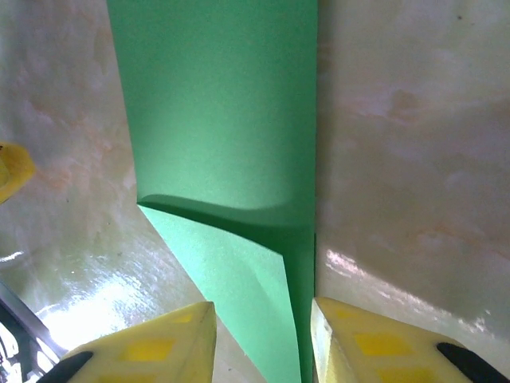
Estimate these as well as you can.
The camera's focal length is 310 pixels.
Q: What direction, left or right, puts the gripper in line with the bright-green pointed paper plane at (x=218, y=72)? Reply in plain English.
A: Left!
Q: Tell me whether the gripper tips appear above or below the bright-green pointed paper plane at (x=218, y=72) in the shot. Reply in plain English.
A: The gripper tips appear below the bright-green pointed paper plane at (x=218, y=72) in the shot.
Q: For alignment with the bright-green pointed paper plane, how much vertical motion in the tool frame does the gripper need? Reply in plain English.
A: Moving 2.5 in up aligns it.
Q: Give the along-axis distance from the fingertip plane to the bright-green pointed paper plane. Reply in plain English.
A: 2.3 in forward.
